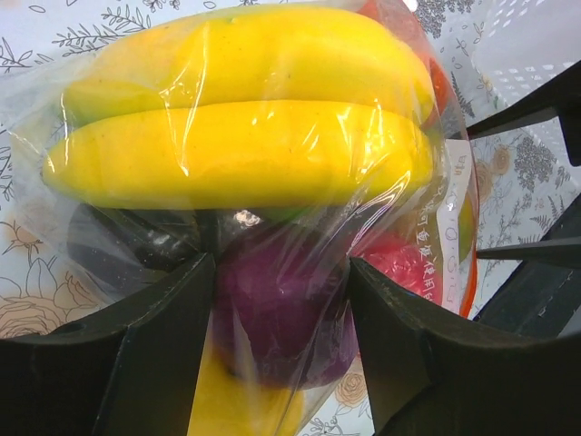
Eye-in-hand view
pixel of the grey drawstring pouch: Not in the image.
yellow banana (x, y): (236, 154)
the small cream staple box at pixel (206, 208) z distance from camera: Not in the image.
